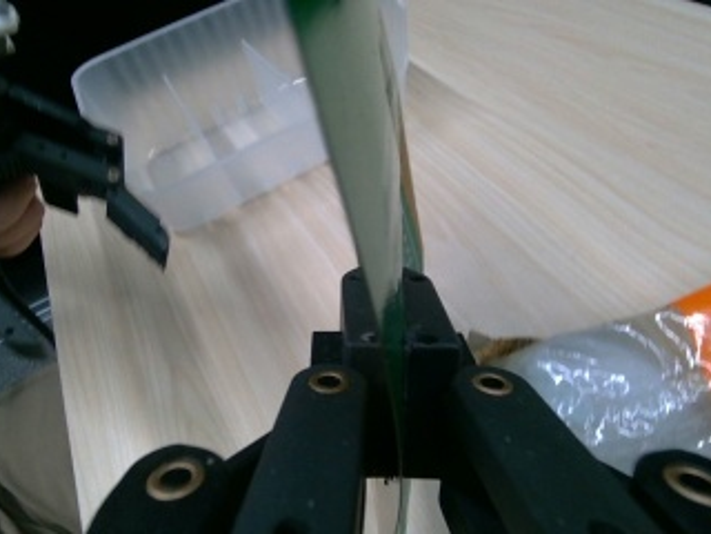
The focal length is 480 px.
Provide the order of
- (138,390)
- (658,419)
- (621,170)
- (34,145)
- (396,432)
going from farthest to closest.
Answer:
1. (621,170)
2. (138,390)
3. (34,145)
4. (658,419)
5. (396,432)

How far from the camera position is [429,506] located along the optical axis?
0.726 feet

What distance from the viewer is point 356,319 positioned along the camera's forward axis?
0.085 meters

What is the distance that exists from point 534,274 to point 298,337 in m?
0.145

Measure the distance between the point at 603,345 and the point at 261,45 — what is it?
0.373 m

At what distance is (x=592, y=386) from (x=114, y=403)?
0.843 feet

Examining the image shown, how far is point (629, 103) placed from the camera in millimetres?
375

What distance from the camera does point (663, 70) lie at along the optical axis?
39.4 centimetres

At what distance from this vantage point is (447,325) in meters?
0.082

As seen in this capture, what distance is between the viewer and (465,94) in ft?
1.379

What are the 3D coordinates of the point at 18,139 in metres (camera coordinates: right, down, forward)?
(-0.161, -0.061, 0.221)

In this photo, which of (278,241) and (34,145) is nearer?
(34,145)

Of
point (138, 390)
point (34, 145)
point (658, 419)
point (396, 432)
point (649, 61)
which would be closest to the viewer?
point (396, 432)

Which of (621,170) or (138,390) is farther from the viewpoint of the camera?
(621,170)

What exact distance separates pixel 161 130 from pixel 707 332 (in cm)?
41.8

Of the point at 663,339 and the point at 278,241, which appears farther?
the point at 278,241

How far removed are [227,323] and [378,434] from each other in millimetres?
244

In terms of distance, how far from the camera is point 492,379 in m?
0.073

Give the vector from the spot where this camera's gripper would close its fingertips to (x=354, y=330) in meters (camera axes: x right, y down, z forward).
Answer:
(-0.004, 0.004, -0.031)

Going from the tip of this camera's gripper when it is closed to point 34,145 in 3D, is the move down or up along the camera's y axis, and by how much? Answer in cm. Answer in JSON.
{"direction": "up", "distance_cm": 6.4}

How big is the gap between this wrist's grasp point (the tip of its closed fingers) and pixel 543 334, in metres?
0.184

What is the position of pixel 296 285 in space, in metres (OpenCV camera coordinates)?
(-0.039, 0.012, 0.317)

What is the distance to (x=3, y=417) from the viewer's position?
389 mm

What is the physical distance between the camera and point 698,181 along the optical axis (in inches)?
12.38

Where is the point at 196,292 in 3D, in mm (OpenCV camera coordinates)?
(-110, 18, 328)

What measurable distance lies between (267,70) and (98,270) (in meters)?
0.225

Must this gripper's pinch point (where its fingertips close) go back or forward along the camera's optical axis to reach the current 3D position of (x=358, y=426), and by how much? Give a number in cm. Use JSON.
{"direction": "back", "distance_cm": 5.1}
